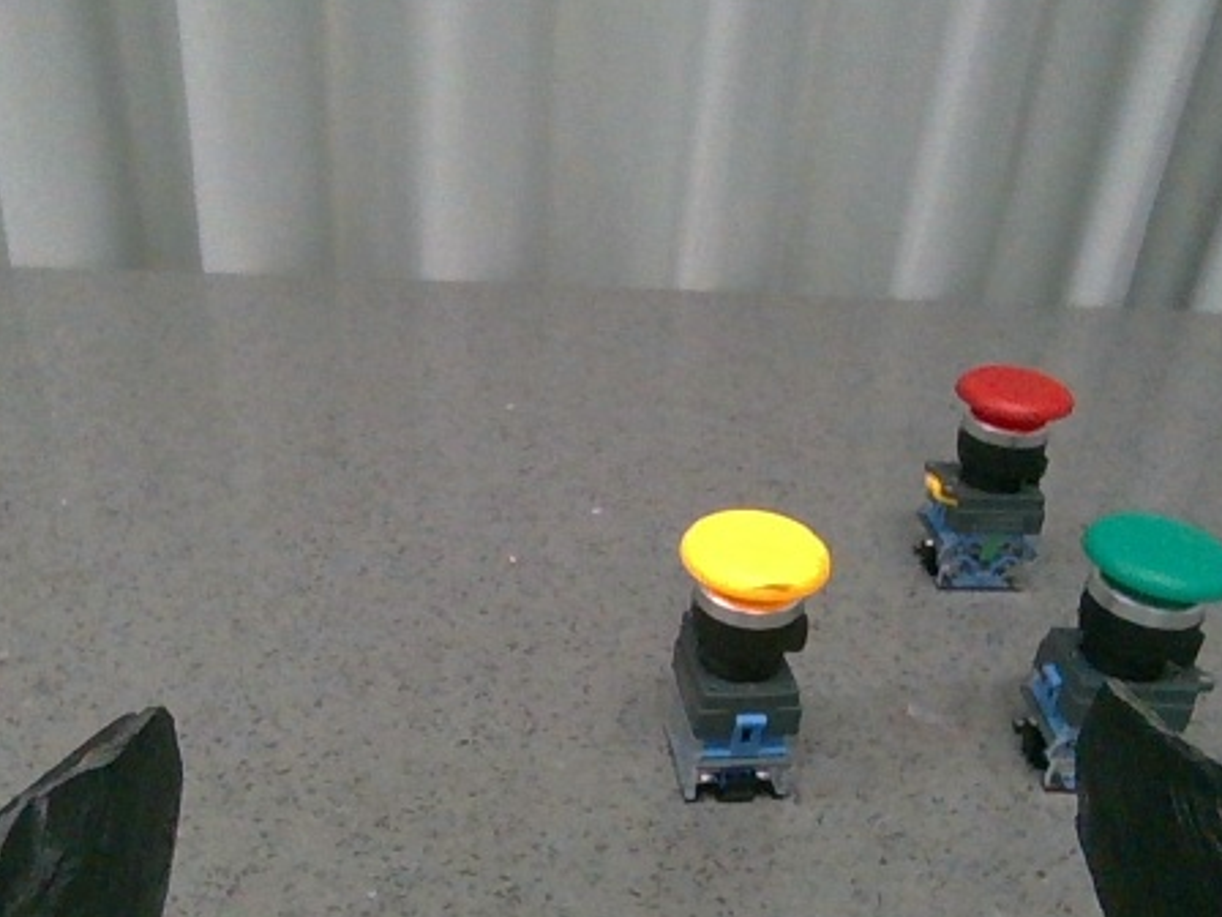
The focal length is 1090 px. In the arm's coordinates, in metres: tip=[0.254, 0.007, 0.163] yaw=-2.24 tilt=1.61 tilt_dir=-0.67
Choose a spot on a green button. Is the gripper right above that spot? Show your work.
Green button: at (1168, 563)
Spot straight below the gripper: below the picture
Offset right in the picture ≈ 0.164 m
Offset up in the picture ≈ 0.157 m
Picture right, in the arm's axes = (cos(yaw), sin(yaw)) = (cos(-2.24), sin(-2.24)) = (-0.620, -0.784)
Picture up, in the arm's axes = (-sin(yaw), cos(yaw)) = (0.784, -0.620)
Move = offset right × picture right + offset up × picture up = 0.164 × (-0.620, -0.784) + 0.157 × (0.784, -0.620) = (0.021, -0.226) m
Target = tip + move = (0.254, 0.007) + (0.021, -0.226) = (0.275, -0.219) m
Distance to move = √(0.021² + (-0.226)²) = 0.227 m
Lined up (within 0.02 m)? 0.227 ≥ 0.02, so no
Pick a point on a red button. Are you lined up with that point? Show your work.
Red button: at (1016, 399)
Spot straight below the gripper: below the picture
Offset right in the picture ≈ 0.165 m
Offset up in the picture ≈ 0.257 m
Picture right, in the arm's axes = (cos(yaw), sin(yaw)) = (cos(-2.24), sin(-2.24)) = (-0.620, -0.784)
Picture up, in the arm's axes = (-sin(yaw), cos(yaw)) = (0.784, -0.620)
Move = offset right × picture right + offset up × picture up = 0.165 × (-0.620, -0.784) + 0.257 × (0.784, -0.620) = (0.099, -0.289) m
Target = tip + move = (0.254, 0.007) + (0.099, -0.289) = (0.353, -0.282) m
Distance to move = √(0.099² + (-0.289)²) = 0.305 m
Lined up (within 0.02 m)? 0.305 ≥ 0.02, so no
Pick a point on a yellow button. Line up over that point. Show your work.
Yellow button: at (756, 558)
Spot straight below the gripper: below the picture
Offset right in the picture ≈ 0.059 m
Offset up in the picture ≈ 0.161 m
Picture right, in the arm's axes = (cos(yaw), sin(yaw)) = (cos(-2.24), sin(-2.24)) = (-0.620, -0.784)
Picture up, in the arm's axes = (-sin(yaw), cos(yaw)) = (0.784, -0.620)
Move = offset right × picture right + offset up × picture up = 0.059 × (-0.620, -0.784) + 0.161 × (0.784, -0.620) = (0.090, -0.146) m
Target = tip + move = (0.254, 0.007) + (0.090, -0.146) = (0.344, -0.139) m
Distance to move = √(0.090² + (-0.146)²) = 0.172 m
Lined up already (within 0.02 m)? 0.172 ≥ 0.02, so no
